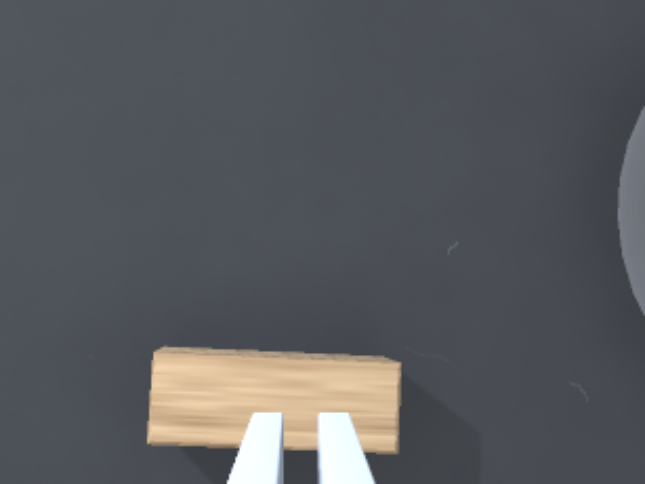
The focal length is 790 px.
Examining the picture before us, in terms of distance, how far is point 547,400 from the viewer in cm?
30.1

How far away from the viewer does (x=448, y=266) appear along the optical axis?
301mm

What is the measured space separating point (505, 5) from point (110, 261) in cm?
18.2

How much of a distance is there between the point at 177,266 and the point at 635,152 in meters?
0.173

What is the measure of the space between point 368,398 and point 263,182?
0.300 feet

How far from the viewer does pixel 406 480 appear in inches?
11.55

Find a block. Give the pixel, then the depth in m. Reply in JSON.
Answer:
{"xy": [290, 386], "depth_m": 0.255}

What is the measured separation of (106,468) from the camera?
0.929ft

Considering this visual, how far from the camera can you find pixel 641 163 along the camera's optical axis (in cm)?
29.3

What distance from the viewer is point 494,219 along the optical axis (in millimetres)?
305

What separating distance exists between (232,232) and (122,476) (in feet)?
0.314

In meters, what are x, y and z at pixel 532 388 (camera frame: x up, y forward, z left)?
(-0.055, 0.301, -0.079)

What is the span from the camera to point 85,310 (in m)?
0.287

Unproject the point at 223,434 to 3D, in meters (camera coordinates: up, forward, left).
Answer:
(-0.061, 0.251, 0.031)

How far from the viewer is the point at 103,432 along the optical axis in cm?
28.4
